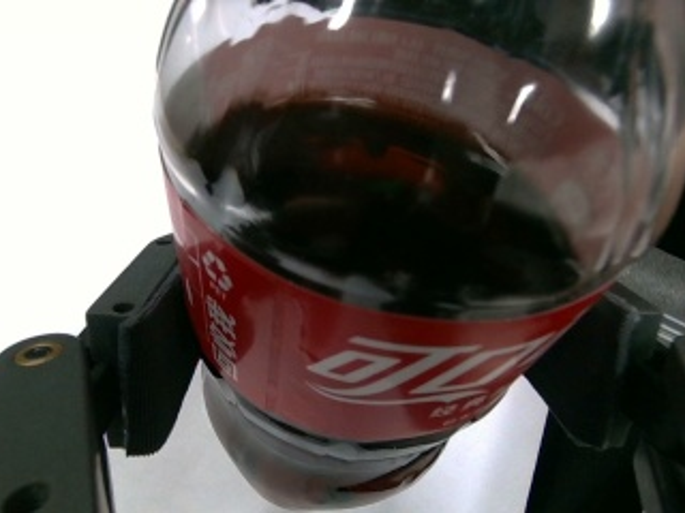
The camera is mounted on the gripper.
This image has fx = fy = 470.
Q1. Out of the spot at (641,340) and the spot at (529,460), which one is the farther away?
A1. the spot at (529,460)

Q2. From where this photo was taken, how far away is the spot at (390,467)?
A2. 3.3 in

Q3. What distance is the red label at (377,364) from the camera at?
A3. 2.4 in

Q4. Distance of the spot at (41,308) from the lens?
A4. 7.7 in

Q5. closer one? the spot at (636,420) / the spot at (512,405)
A5. the spot at (636,420)

